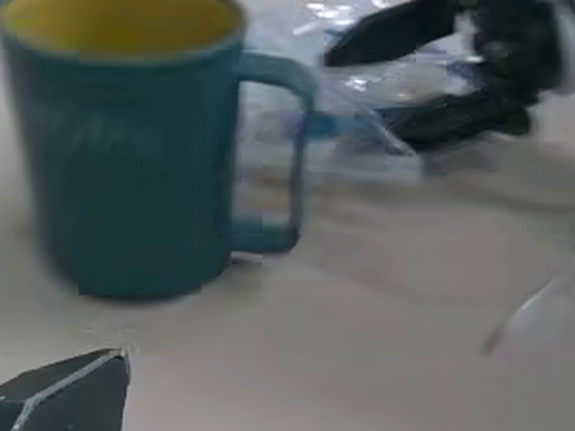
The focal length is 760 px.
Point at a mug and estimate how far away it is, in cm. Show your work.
Location: (123, 135)
Opposite edges: (24, 157), (315, 88)
Size in the image = √((315 − 24)² + (157 − 88)²) = 299 px
Actual size ≈ 10.2 cm
Depth = focal length × actual size ÷ size in the image = 760 × 10.2 ÷ 299 = 25.9 cm
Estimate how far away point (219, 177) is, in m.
0.265
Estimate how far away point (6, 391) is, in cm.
7.9
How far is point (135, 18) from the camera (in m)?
0.280
